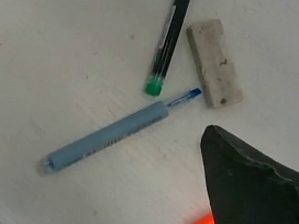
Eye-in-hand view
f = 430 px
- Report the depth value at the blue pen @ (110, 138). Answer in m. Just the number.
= 0.256
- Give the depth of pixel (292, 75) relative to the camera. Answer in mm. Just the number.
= 291
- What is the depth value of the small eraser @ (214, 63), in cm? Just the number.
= 27.0
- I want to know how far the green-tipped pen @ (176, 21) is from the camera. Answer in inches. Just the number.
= 10.7
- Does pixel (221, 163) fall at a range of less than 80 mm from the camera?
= nope
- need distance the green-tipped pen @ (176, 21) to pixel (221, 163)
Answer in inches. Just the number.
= 6.2
